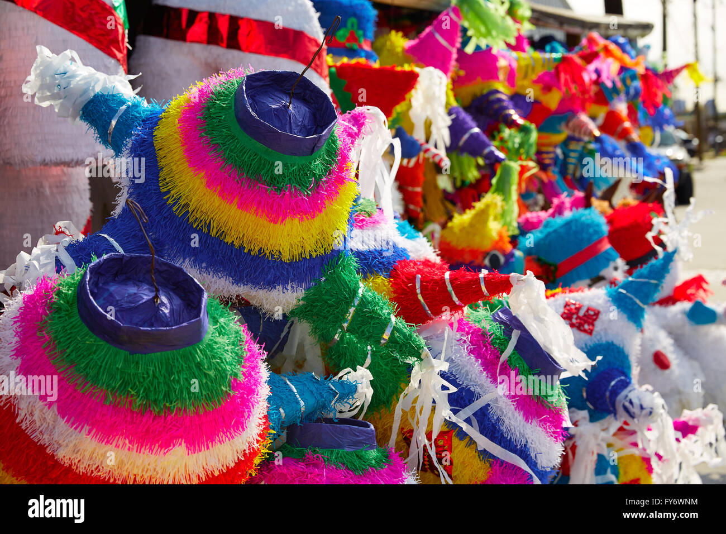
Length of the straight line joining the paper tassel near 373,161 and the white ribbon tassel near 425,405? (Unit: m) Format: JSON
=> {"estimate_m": 0.42}
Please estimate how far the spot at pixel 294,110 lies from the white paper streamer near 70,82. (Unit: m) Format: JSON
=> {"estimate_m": 0.33}
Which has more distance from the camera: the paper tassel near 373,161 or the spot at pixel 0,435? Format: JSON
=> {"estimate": "paper tassel near 373,161"}
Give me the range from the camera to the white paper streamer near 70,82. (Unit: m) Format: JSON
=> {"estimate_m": 1.42}
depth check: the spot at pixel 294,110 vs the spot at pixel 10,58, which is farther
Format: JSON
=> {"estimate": "spot at pixel 10,58"}
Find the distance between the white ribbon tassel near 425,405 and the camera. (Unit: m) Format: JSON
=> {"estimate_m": 1.43}
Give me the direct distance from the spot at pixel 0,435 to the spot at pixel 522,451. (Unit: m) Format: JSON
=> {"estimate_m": 0.74}
